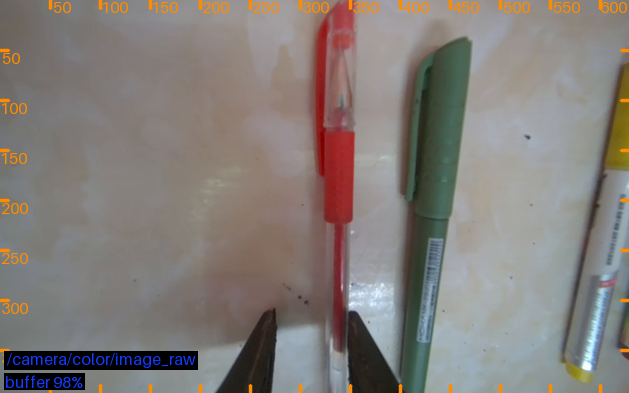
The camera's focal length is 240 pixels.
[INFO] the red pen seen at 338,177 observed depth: 8.1 cm
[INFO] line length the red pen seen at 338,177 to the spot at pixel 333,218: 1.4 cm
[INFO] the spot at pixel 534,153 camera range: 10.5 cm
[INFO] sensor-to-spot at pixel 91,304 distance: 8.6 cm
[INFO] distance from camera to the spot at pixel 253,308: 9.7 cm
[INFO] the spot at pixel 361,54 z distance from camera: 8.4 cm
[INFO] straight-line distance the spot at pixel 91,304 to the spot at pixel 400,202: 12.1 cm
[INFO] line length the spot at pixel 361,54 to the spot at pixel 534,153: 8.7 cm
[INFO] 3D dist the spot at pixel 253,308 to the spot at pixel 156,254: 4.1 cm
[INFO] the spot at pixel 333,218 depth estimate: 8.4 cm
